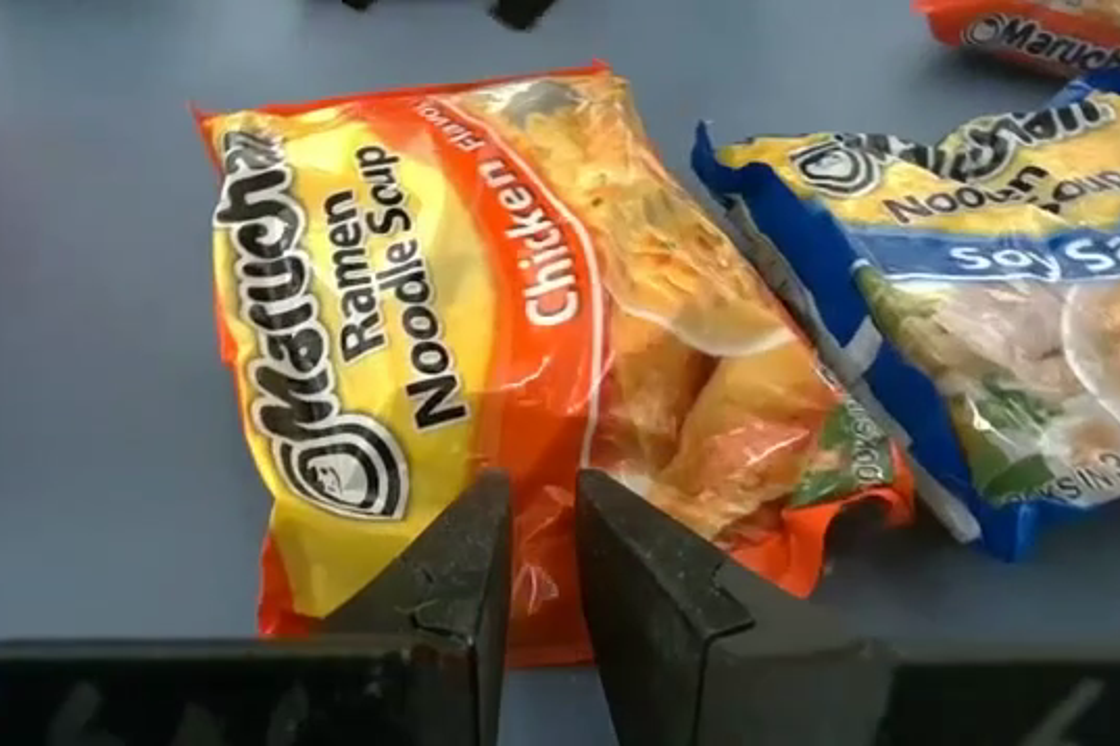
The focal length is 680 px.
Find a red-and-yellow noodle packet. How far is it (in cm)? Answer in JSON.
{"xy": [497, 309], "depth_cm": 10.9}
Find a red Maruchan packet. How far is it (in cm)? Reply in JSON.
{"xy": [1070, 38], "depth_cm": 23.4}
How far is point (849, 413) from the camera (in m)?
0.108
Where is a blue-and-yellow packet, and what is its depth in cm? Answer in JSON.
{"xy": [945, 251], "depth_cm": 13.6}
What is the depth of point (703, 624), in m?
0.060
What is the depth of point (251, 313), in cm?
11.1
